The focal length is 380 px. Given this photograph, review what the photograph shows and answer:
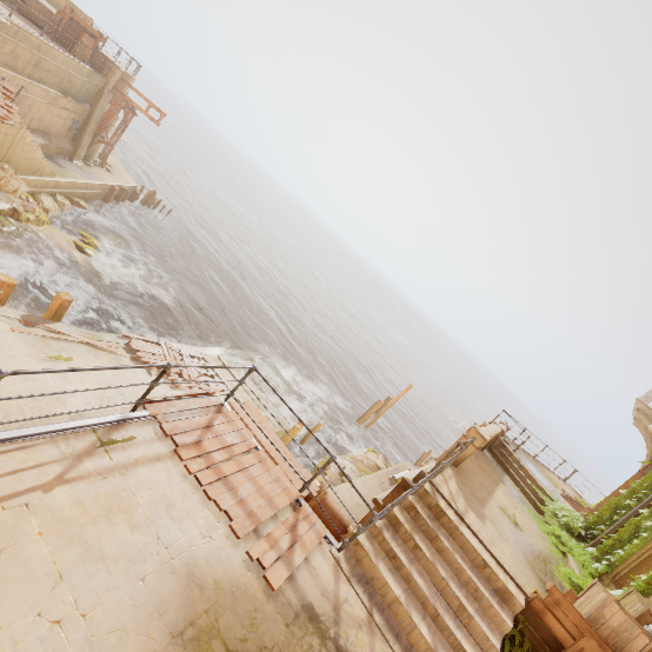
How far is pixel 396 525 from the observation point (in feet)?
22.8

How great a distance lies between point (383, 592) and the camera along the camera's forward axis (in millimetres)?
5954

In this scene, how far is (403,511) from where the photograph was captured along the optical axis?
7.30m

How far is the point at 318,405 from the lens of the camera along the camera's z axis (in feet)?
91.2

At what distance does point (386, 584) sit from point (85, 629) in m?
4.35

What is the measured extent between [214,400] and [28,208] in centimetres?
2017

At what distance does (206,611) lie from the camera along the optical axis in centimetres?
403

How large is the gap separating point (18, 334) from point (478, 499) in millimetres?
13562

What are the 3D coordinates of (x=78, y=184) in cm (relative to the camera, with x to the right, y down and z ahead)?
(-1599, -916, 2516)

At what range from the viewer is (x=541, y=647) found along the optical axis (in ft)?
21.2

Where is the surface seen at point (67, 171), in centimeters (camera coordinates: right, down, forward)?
(-1661, -995, 2511)

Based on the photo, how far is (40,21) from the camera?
22902mm

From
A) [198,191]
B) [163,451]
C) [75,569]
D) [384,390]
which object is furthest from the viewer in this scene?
[198,191]

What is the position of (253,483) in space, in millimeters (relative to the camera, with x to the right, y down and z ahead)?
(-1153, 2522, 6044)

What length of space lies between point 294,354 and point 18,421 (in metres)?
30.9

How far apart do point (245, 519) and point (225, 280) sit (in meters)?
34.7

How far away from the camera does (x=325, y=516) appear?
7022 millimetres

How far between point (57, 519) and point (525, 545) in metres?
9.92

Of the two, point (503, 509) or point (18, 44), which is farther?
point (18, 44)

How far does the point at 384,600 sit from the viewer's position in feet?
19.4

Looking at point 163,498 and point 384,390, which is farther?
point 384,390

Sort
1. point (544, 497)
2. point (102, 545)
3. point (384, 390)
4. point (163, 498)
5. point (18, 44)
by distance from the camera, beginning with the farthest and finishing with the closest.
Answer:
point (384, 390), point (18, 44), point (544, 497), point (163, 498), point (102, 545)

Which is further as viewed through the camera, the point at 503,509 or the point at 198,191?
the point at 198,191
